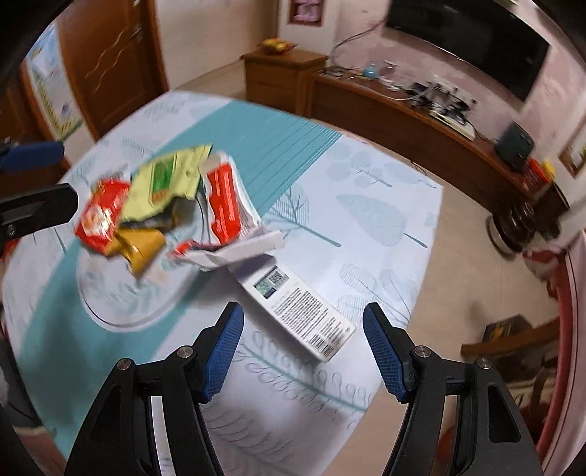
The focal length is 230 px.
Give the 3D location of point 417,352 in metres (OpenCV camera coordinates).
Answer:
(0.047, 0.042, 0.067)

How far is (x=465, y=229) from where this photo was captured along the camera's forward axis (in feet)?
3.545

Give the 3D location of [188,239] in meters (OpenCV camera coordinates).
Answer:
(-0.109, 0.000, 0.218)

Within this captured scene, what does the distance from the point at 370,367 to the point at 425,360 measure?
0.127m

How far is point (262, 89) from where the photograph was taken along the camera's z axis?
1.370 metres

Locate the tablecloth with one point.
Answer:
[366,219]

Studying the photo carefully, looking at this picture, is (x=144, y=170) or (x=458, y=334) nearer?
(x=144, y=170)

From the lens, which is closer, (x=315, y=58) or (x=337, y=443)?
(x=337, y=443)

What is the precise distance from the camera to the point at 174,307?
0.182 meters

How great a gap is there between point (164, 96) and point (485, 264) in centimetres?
165.0

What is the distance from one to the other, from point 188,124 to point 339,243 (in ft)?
1.155

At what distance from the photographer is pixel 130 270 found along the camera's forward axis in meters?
0.197

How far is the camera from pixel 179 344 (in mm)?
164

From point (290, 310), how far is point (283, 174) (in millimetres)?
169

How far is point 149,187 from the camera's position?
8.96 inches

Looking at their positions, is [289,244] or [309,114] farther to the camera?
[309,114]

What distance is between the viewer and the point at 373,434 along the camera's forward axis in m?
0.553

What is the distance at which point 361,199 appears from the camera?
25.6 cm
